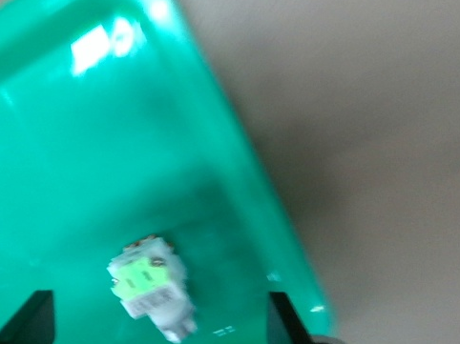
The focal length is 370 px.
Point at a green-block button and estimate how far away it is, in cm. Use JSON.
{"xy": [151, 287], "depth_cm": 21.6}
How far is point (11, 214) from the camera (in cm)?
24.1
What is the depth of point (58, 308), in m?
0.26
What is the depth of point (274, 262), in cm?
21.2
